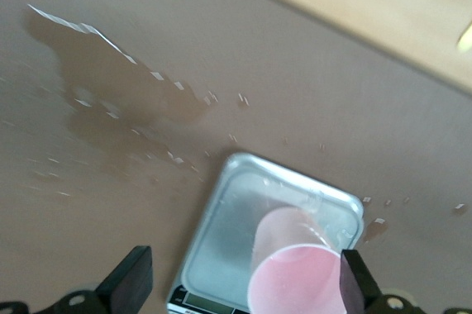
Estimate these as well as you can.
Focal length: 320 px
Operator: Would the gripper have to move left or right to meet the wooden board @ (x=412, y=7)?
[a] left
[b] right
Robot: b
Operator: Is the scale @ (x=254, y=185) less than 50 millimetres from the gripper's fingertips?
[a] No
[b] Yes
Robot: a
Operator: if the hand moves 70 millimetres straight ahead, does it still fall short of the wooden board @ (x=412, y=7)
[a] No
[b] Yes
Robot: b
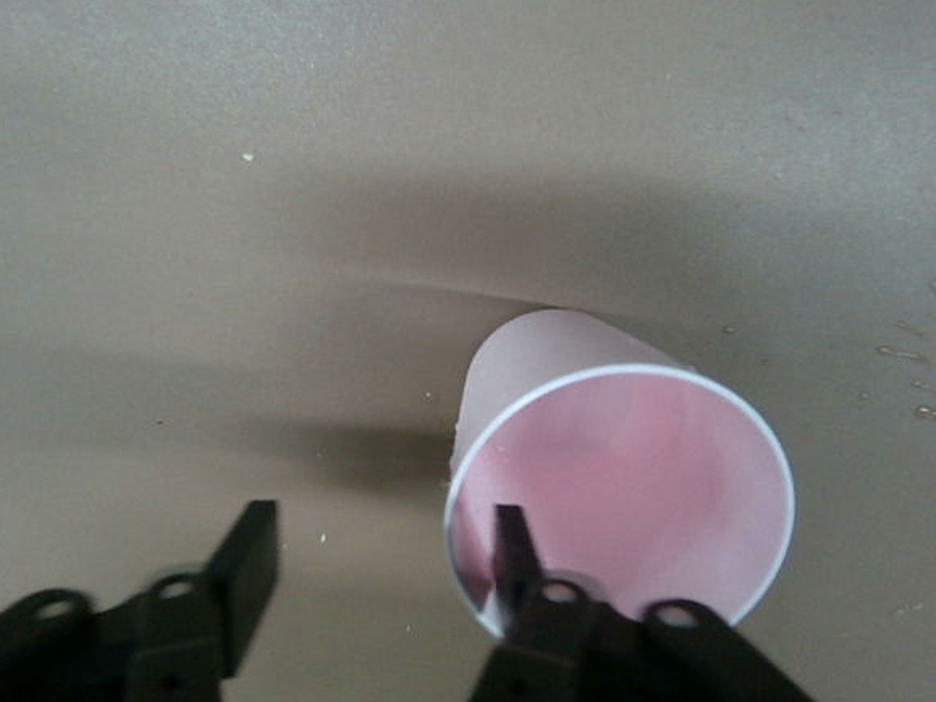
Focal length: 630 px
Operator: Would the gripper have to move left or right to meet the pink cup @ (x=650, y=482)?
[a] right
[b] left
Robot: a
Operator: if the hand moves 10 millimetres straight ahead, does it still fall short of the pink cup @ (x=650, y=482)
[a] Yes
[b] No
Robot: a
